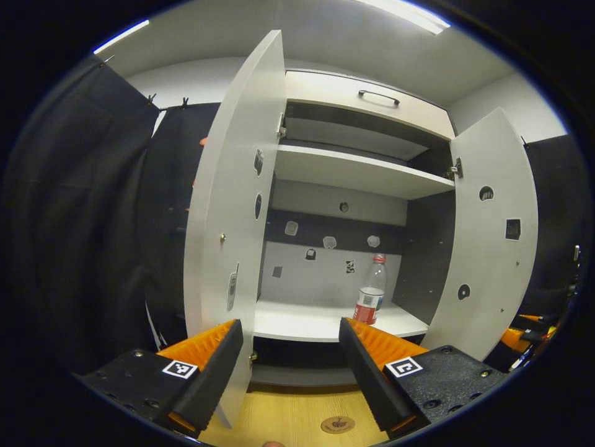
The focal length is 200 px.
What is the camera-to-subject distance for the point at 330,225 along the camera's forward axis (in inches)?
26.47

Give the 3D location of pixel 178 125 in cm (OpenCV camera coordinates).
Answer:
(-67.0, -63.7, 84.3)

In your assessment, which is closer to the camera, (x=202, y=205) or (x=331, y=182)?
(x=202, y=205)

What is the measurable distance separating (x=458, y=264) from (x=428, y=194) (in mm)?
287

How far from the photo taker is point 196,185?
0.423 feet

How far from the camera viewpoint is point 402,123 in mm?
453

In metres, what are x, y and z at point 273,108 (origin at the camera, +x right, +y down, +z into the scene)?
(-0.040, -0.227, 0.292)

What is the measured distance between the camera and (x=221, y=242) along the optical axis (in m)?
0.164

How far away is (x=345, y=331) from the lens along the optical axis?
0.128 metres

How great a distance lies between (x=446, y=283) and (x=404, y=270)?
0.245 metres

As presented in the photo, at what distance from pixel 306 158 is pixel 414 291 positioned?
568 mm

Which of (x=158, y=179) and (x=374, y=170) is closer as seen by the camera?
(x=374, y=170)

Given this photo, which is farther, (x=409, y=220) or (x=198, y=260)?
(x=409, y=220)

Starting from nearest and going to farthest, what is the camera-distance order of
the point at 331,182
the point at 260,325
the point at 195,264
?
the point at 195,264, the point at 260,325, the point at 331,182

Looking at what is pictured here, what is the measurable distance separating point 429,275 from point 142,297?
126.3 cm

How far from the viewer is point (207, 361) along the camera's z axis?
0.252ft

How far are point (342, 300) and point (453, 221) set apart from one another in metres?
0.484

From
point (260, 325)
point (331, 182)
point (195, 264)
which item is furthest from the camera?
point (331, 182)

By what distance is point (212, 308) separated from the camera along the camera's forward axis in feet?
0.483

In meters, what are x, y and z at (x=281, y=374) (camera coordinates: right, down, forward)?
(-0.040, 0.472, 0.397)

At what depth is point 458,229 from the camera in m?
0.385

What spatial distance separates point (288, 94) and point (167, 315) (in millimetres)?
1230

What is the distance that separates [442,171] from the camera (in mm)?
467
